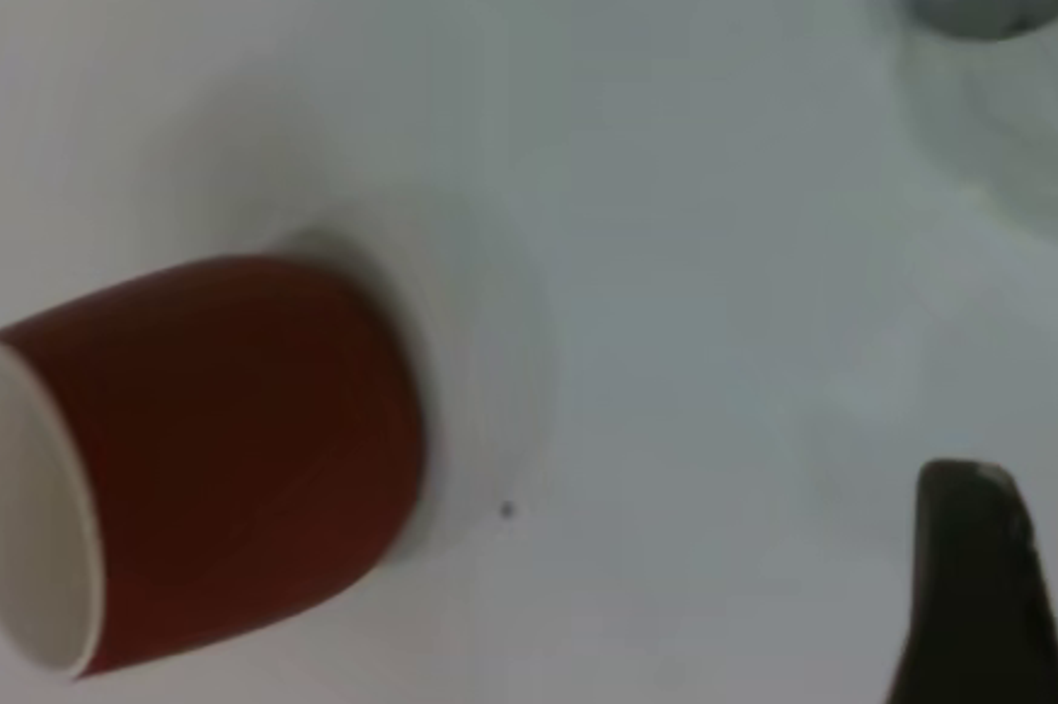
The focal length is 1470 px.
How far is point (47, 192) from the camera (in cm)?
50.5
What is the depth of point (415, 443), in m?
0.380
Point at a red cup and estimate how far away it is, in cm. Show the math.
Position in the image: (190, 443)
Opposite edges: (129, 285), (244, 629)
Apparent size = √((244 - 129)² + (629 - 285)²) = 363 px
True size ≈ 8.8 cm
Depth = focal length × true size / apparent size = 1470 × 8.8 / 363 = 35.6 cm
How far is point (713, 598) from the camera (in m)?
0.329
